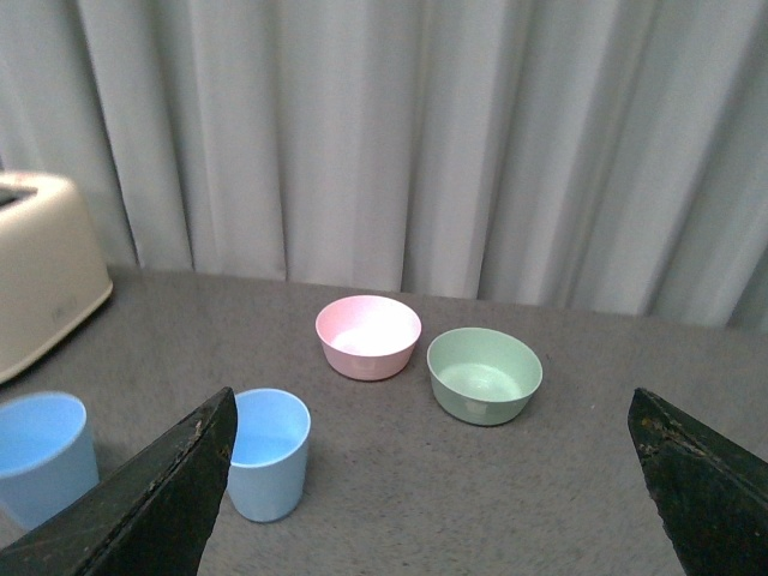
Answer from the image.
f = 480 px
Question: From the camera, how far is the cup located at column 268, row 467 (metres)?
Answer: Roughly 0.332 metres

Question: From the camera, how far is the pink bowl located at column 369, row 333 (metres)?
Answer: Roughly 0.600 metres

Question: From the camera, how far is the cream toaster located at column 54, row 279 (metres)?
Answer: Roughly 0.533 metres

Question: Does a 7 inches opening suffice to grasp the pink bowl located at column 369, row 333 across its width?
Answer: Yes

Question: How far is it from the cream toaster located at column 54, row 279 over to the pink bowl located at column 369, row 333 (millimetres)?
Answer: Roughly 364 millimetres

